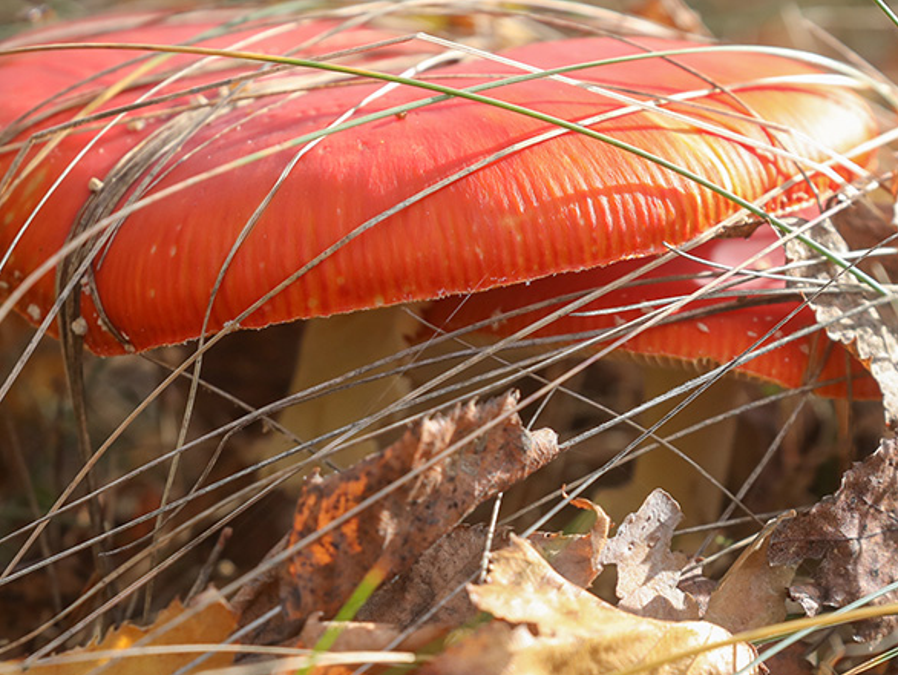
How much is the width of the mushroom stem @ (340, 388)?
1.5 cm
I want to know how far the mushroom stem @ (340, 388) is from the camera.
24.6 cm
